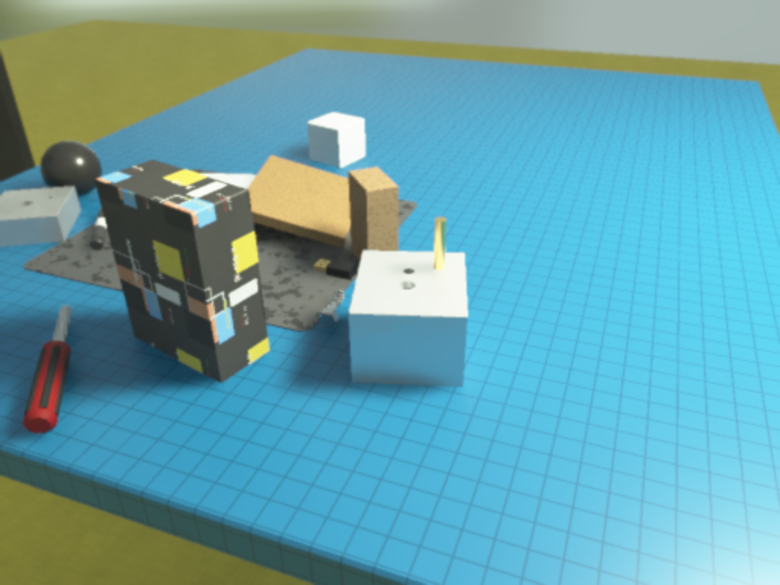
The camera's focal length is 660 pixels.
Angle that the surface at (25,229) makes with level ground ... 90°
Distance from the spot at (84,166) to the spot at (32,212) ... 0.088 metres
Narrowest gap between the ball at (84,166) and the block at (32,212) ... 0.016 metres
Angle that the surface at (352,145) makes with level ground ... 90°
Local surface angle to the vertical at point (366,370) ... 0°
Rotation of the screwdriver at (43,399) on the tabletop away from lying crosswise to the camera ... 74°
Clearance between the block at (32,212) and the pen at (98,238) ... 0.022 metres
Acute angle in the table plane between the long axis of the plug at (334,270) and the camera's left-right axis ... 23°
